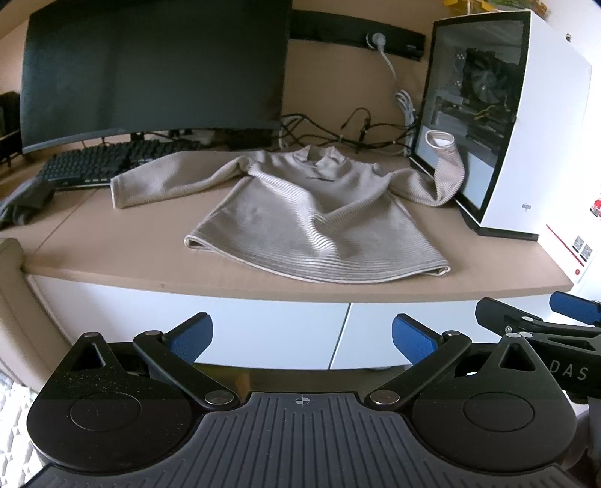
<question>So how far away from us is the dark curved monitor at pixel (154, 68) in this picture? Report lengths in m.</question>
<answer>Looks like 0.423 metres.</answer>
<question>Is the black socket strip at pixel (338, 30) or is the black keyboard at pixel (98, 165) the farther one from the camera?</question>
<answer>The black socket strip, I'd say.</answer>
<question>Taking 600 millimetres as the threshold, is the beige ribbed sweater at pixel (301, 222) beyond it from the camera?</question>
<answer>No</answer>
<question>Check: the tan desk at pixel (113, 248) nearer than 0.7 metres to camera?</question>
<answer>Yes</answer>
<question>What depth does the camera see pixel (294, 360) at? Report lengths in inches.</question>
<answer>Around 15.0 inches.</answer>
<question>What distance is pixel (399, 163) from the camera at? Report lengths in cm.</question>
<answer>69.6 centimetres, roughly.</answer>
